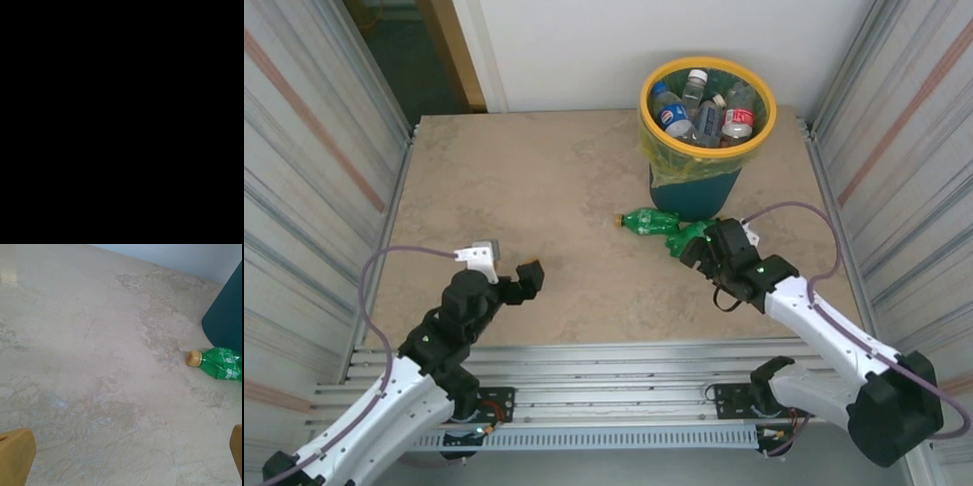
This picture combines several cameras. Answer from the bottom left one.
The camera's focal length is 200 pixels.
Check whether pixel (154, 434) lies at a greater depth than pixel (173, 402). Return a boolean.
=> False
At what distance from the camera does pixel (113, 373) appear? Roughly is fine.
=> 0.31 m, roughly.
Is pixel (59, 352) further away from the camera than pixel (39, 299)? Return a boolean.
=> False
